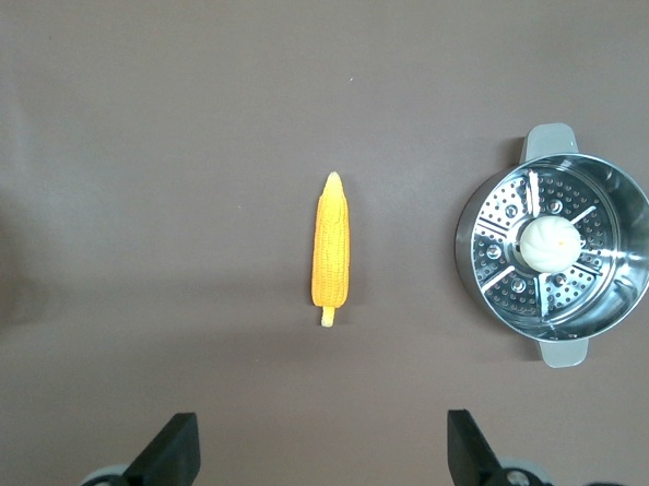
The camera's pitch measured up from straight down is 4 degrees.
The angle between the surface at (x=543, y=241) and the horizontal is 20 degrees.
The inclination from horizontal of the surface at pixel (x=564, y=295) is 2 degrees.
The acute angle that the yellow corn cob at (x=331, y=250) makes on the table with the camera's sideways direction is 90 degrees.
